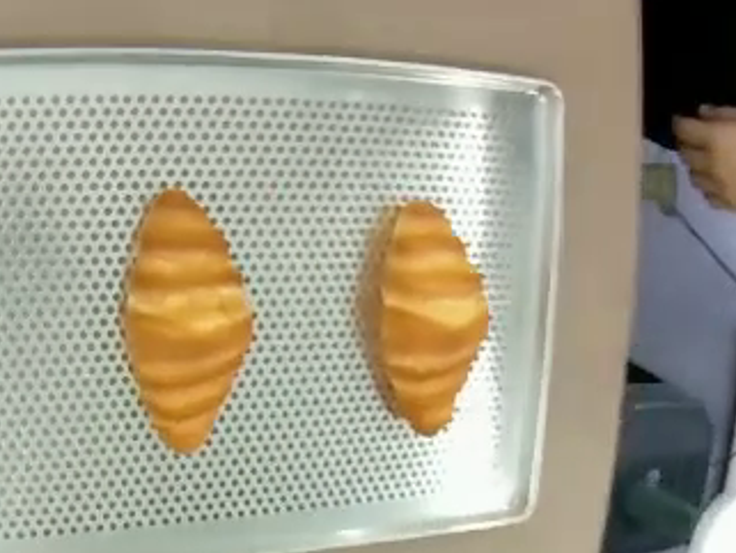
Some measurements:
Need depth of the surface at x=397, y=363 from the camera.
The depth is 499 millimetres.
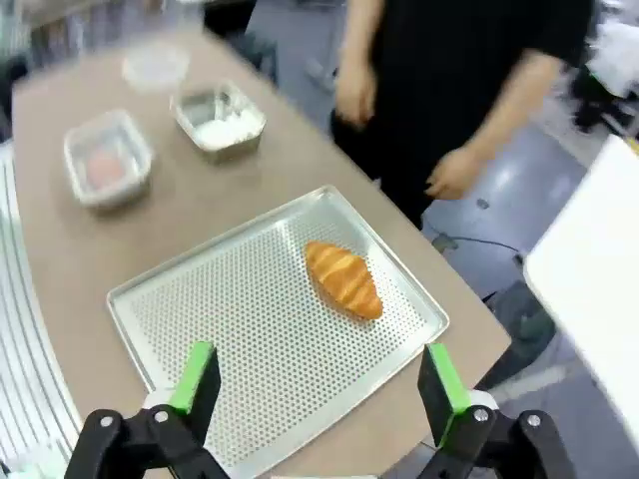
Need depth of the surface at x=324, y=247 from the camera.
The depth is 513 millimetres.
